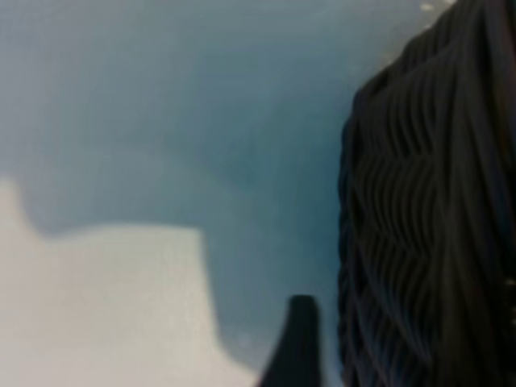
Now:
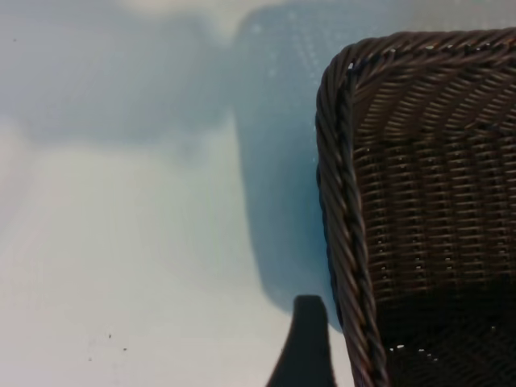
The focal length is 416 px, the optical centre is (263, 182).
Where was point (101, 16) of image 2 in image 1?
out of view
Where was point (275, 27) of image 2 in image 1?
out of view
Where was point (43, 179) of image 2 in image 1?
out of view
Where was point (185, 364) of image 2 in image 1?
out of view
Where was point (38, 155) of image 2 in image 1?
out of view
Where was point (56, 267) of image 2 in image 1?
out of view
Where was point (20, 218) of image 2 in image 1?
out of view
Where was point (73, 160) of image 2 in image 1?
out of view
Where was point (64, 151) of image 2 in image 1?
out of view
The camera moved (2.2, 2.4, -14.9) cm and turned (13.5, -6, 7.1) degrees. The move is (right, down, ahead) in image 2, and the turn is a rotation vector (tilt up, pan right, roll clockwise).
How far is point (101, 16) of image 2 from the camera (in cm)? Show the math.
Match in image 1: out of view, so can't triangulate
Estimated depth: about 27.2 cm
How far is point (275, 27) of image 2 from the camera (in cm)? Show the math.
Match in image 1: out of view, so can't triangulate
Estimated depth: about 28.8 cm
